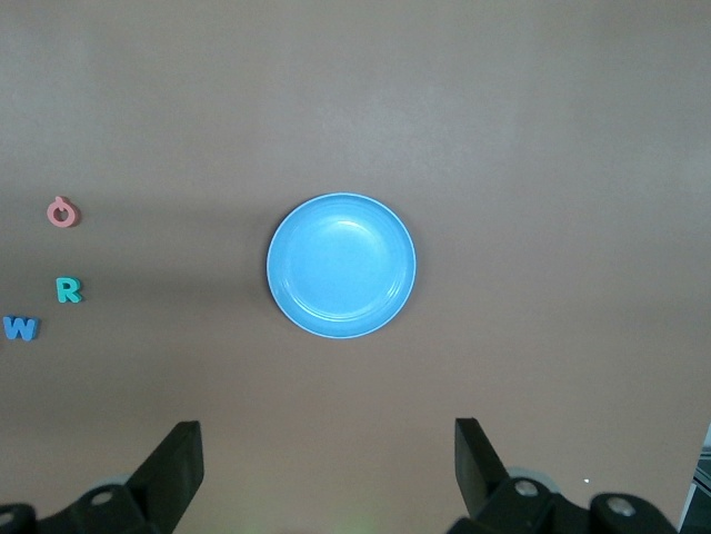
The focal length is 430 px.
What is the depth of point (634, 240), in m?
0.62
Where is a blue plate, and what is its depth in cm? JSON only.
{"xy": [342, 266], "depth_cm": 58.9}
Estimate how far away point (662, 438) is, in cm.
70.4
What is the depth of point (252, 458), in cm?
64.9
